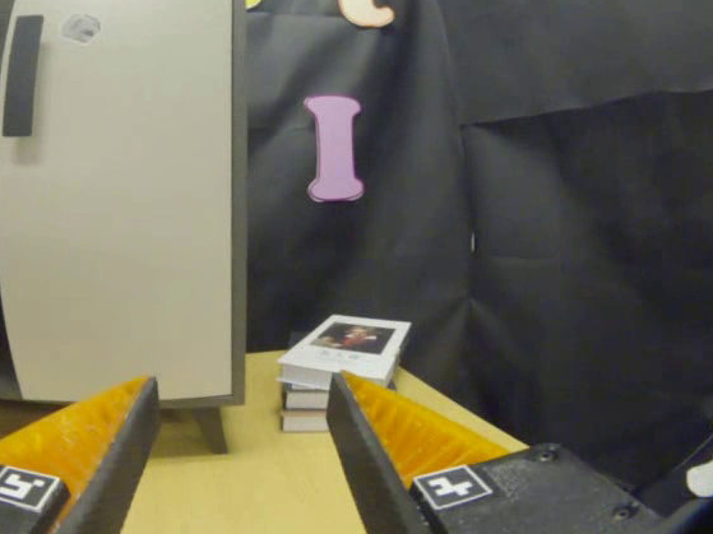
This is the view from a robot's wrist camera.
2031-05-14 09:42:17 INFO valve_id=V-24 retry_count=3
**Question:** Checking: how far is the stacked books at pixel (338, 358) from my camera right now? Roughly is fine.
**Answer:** 27 in.

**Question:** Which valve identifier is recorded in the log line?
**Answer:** The recorded valve identifier is V-24.

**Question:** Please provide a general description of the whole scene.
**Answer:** A pale cabinet-like unit with a dark handle stands at the left on a light wood-coloured surface, with a small stack of books to its right. Black fabric hangs behind them, with a purple letter I and parts of other coloured shapes on it. Two gripper fingers with orange inner pads extend into view from the bottom.

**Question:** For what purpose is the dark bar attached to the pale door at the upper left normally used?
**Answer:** It is normally used as a handle for pulling the door open or closed.

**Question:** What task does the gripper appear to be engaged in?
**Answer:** Possibly approaching the stacked books; nothing is visibly held.

